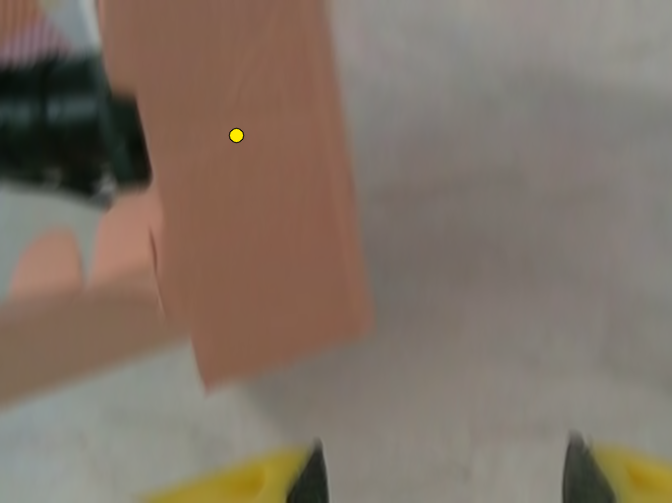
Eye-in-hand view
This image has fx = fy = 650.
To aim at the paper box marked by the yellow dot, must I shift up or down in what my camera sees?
up
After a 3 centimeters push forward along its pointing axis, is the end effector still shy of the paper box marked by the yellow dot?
yes
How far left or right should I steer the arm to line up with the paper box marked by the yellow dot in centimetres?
left by 4.3 centimeters
